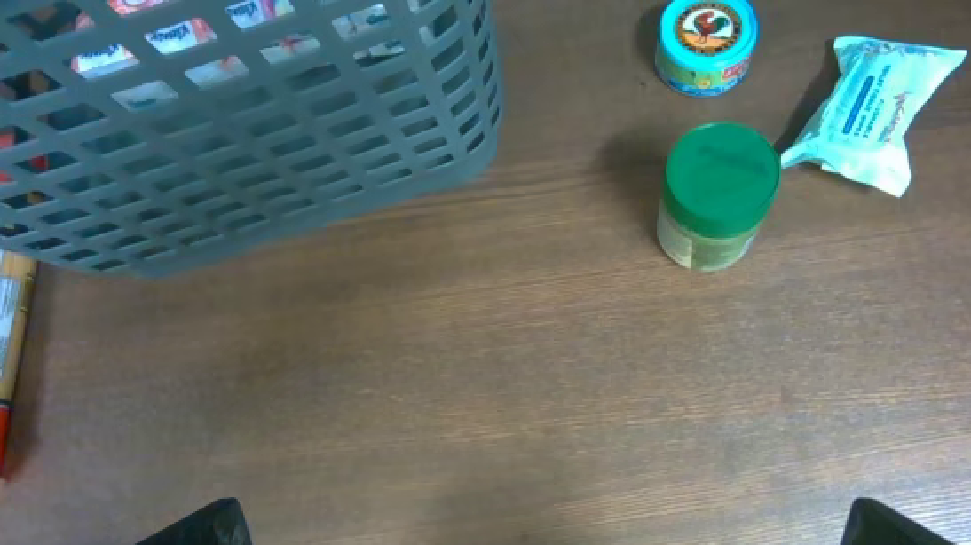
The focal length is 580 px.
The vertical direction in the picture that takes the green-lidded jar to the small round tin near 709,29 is up.
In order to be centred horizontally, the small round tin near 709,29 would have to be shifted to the left.
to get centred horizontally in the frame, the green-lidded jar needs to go left.
